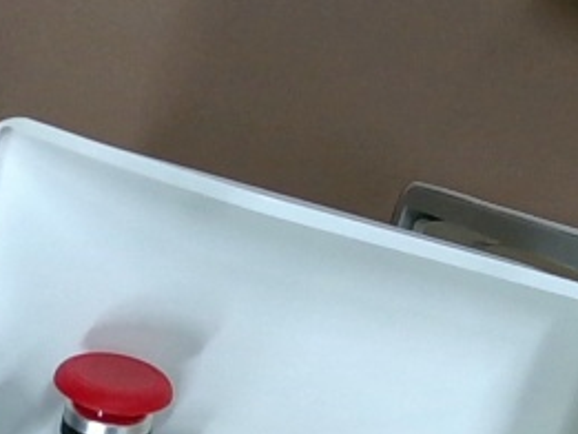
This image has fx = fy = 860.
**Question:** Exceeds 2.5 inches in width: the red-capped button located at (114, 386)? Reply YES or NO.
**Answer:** NO

